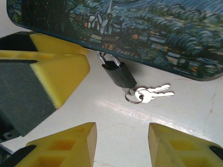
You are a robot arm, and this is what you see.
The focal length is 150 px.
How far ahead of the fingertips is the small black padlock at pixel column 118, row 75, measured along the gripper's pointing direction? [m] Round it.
approximately 0.06 metres
